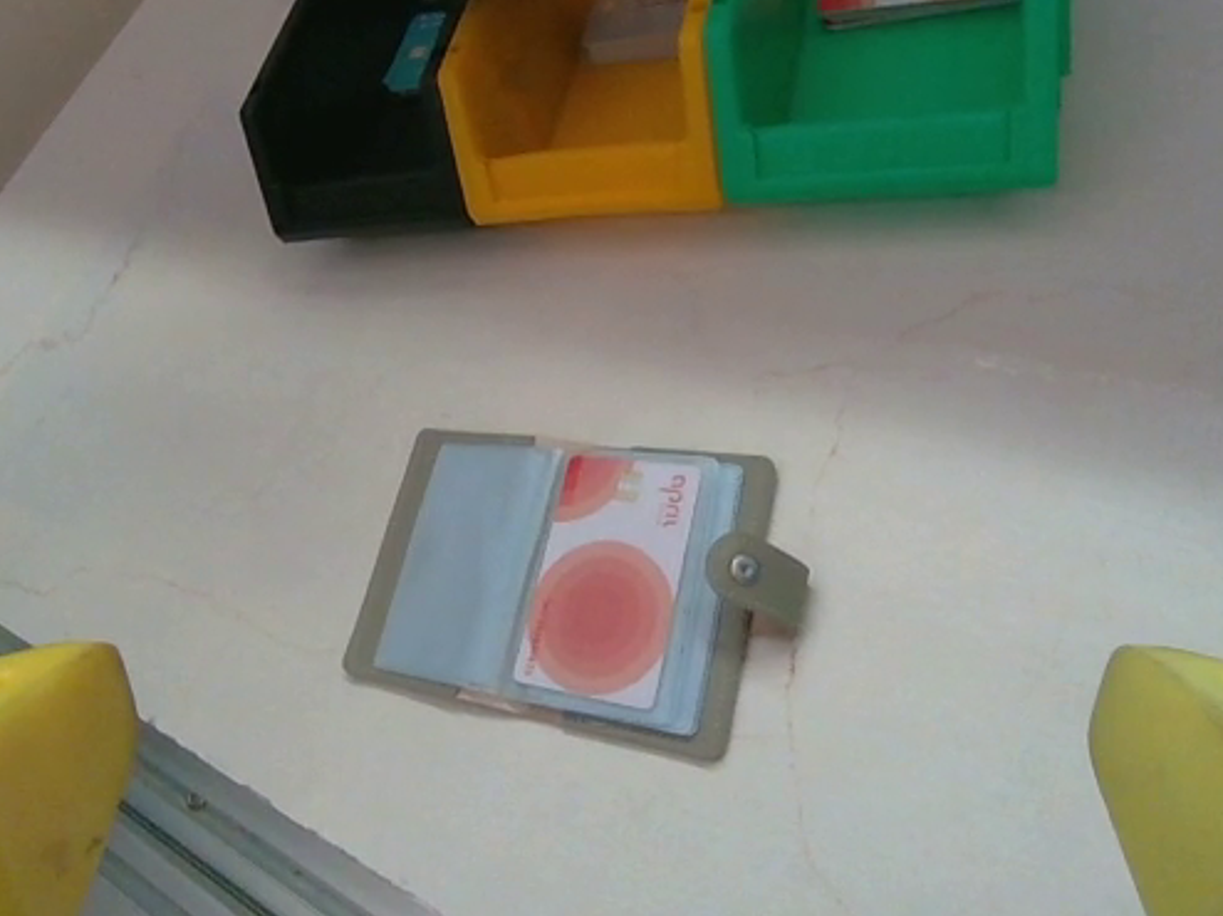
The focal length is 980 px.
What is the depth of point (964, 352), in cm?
34.0
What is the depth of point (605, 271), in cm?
42.8
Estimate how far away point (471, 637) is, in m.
0.357
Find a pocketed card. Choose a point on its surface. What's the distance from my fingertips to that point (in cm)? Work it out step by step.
Where the fingertips would meet: at (613, 694), depth ≈ 9.4 cm
Pocketed card: at (612, 563), depth ≈ 34.5 cm
Forward = object depth - fingertip depth = 34.5 - 9.4 = 25.1 cm
Right of the fingertips ≈ 0.3 cm
Down from the fingertips ≈ 4.3 cm
Total distance = √(forward² + right² + down²) = √(25.1² + 0.3² + 4.3²) = 25.5 cm
